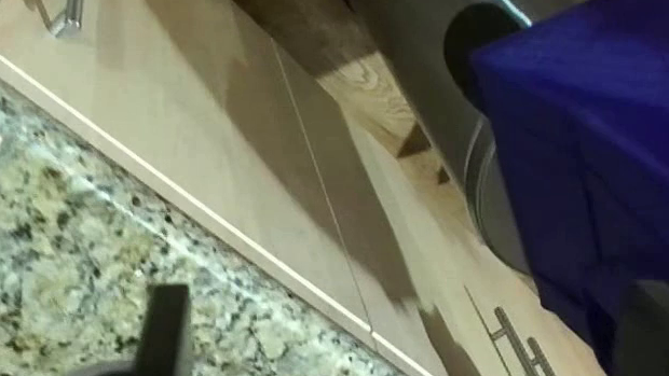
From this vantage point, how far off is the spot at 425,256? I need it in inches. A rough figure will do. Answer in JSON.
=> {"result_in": 43}
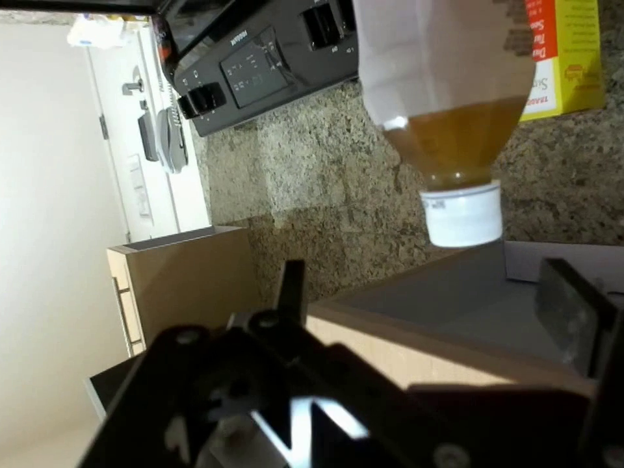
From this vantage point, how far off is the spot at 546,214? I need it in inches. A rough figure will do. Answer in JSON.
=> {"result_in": 20}
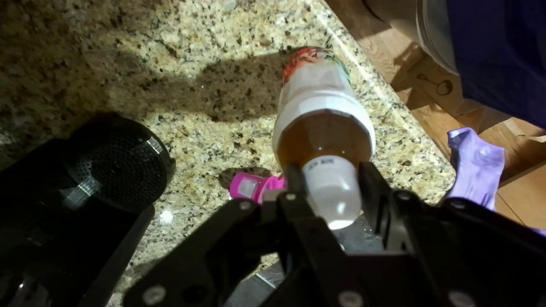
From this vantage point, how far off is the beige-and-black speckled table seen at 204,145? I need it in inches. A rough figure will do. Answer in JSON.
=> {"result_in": 15}
